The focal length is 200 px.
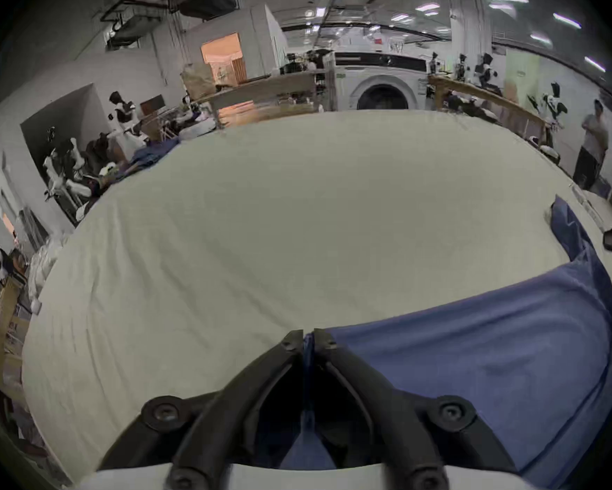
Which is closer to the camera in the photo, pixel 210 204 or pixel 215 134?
pixel 210 204

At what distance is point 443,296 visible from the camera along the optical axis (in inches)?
6.05

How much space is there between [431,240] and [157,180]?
0.613 meters

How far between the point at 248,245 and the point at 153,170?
567 mm

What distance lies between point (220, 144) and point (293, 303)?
1.868 feet

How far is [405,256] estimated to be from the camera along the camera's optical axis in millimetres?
189

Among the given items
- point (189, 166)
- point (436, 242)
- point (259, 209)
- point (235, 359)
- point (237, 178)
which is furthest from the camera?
point (189, 166)

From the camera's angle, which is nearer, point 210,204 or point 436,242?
point 436,242

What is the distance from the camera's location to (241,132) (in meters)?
0.591

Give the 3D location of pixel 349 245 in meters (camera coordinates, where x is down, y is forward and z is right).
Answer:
(0.000, 0.208, 0.046)

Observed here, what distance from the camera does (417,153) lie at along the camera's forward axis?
0.343 m

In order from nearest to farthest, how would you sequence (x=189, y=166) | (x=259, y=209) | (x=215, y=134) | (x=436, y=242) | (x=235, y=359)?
(x=235, y=359)
(x=436, y=242)
(x=259, y=209)
(x=189, y=166)
(x=215, y=134)

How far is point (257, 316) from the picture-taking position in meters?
0.167

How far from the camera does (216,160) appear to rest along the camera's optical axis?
1.414 feet

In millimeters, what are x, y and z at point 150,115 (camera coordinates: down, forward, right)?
(-2904, 2906, -3491)

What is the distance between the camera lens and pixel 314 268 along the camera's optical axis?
19.4cm

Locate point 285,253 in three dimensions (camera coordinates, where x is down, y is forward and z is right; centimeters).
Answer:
(0.9, 21.0, -2.2)

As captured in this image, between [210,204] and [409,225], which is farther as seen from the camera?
[210,204]

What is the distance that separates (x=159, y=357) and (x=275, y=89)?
137.9 centimetres

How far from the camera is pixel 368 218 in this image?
231 millimetres

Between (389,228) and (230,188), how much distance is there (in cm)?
26.2

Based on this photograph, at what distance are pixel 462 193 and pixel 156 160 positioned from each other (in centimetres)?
86.7

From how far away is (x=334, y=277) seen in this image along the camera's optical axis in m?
0.184
